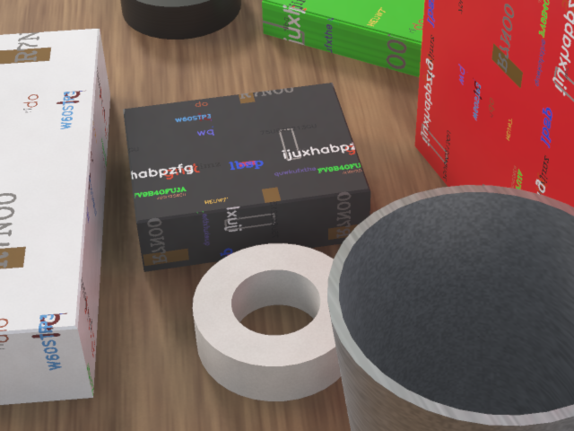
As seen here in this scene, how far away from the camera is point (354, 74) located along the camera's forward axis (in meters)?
0.54

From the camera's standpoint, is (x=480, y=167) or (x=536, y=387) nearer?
(x=536, y=387)

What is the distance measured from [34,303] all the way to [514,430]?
0.600 feet

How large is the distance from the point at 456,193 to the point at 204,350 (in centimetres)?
12.2

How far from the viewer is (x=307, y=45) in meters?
0.55

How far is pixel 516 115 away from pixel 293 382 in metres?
0.12

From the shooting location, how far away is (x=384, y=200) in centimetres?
47.0

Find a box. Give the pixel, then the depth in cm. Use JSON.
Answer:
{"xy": [243, 174], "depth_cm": 44.2}

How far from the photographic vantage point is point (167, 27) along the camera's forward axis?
55.6 centimetres

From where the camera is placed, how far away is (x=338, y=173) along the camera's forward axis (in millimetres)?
441

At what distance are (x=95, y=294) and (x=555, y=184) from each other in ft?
0.57

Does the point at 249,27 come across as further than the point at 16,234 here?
Yes

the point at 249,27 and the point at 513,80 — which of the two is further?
the point at 249,27

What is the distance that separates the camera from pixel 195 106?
0.47 meters

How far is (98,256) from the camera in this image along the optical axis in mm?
439

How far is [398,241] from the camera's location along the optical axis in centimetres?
32.1

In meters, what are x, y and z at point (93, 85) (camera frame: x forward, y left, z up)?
(0.470, 0.080, 0.054)

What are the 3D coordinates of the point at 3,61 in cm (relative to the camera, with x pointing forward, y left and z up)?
(48.4, 12.2, 6.6)
